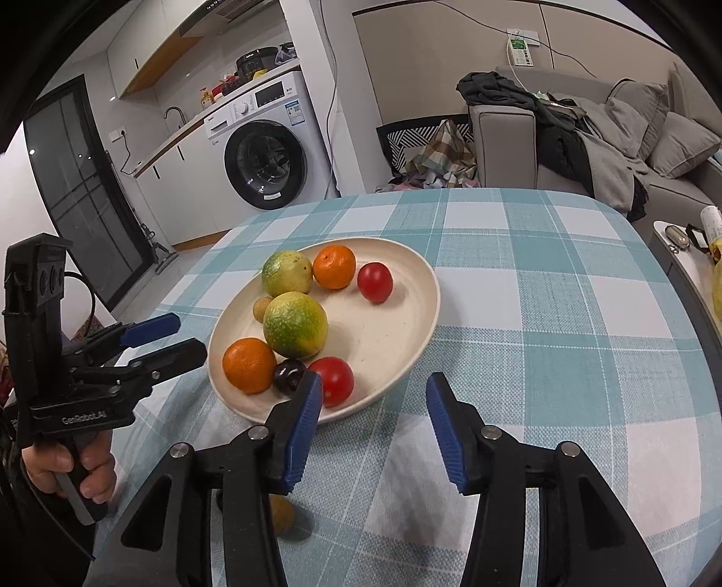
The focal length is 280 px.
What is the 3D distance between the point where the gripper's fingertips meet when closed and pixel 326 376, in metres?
0.04

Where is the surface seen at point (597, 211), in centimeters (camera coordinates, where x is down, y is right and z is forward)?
(-13.8, 30.6, 26.8)

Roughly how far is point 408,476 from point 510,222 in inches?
11.12

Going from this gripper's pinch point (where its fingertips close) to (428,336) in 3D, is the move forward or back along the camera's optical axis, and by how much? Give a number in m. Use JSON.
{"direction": "forward", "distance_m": 0.033}

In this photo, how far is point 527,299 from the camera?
0.20m

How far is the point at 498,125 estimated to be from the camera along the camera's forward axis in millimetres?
622

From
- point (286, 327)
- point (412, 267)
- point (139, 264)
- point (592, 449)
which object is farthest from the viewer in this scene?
point (139, 264)

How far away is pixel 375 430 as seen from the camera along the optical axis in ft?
0.52

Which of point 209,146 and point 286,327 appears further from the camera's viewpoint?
point 209,146

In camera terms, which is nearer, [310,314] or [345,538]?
[345,538]

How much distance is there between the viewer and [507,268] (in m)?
0.23

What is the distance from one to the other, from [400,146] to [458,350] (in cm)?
153.1

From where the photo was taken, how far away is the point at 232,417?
7.28 inches

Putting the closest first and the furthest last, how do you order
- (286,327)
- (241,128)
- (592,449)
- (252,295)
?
(592,449)
(286,327)
(252,295)
(241,128)

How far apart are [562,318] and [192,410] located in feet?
1.04

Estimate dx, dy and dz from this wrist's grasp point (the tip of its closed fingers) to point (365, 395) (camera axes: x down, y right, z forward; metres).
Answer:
(0.016, -0.007, 0.040)

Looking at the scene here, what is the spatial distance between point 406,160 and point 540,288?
1497 mm

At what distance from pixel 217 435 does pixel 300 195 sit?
123.4 cm

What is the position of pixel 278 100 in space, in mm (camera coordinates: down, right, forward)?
(-894, -403, 859)

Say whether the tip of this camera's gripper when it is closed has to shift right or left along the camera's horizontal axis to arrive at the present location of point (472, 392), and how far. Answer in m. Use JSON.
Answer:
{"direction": "right", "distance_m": 0.060}

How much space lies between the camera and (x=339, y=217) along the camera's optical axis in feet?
1.28

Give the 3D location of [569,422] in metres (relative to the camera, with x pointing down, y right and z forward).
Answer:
(0.065, 0.116, 0.125)

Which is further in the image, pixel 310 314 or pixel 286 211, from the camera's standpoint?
pixel 286 211

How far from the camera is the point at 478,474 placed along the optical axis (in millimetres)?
62

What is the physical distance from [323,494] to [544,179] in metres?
0.96

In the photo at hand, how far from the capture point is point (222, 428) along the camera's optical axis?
17.8 cm

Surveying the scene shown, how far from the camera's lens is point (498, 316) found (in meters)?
0.20
